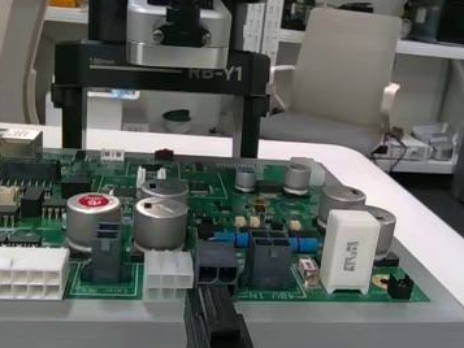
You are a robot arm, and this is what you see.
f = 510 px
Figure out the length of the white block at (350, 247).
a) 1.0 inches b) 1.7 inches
a
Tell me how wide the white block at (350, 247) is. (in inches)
0.6 inches
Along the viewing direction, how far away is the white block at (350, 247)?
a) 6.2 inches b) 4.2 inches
a
